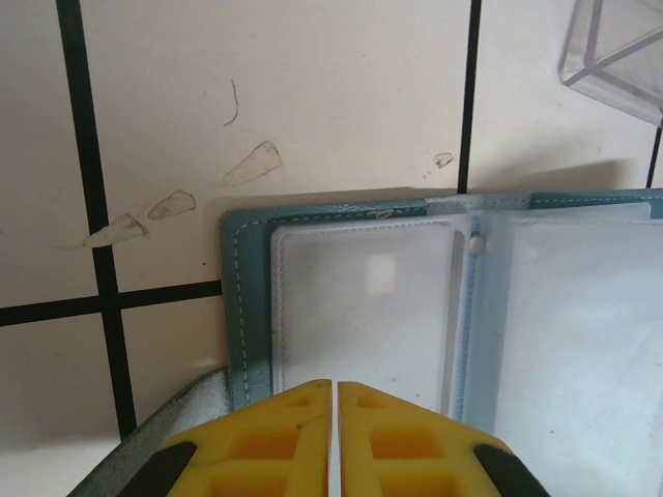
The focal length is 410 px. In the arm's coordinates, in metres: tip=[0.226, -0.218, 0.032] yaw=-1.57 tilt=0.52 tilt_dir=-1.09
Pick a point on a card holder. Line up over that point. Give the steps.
Card holder: at (364, 301)
Going straight down, the gripper lands at: (304, 365)
Gap right in the picture ≈ 0.017 m
Gap up in the picture ≈ 0.015 m
Picture right, in the arm's axes = (cos(yaw), sin(yaw)) = (cos(-1.57), sin(-1.57)) = (0.001, -1.000)
Picture up, in the arm's axes = (-sin(yaw), cos(yaw)) = (1.000, 0.001)
Move = gap right * picture right + gap up * picture up = 0.017 * (0.001, -1.000) + 0.015 * (1.000, 0.001) = (0.015, -0.017) m
Target = tip + move = (0.226, -0.218) + (0.015, -0.017) = (0.241, -0.235) m
Length of the move = sqrt(0.015^2 + (-0.017)^2) = 0.023 m
Lined up before moving (within 0.02 m)? 0.023 >= 0.02, so no
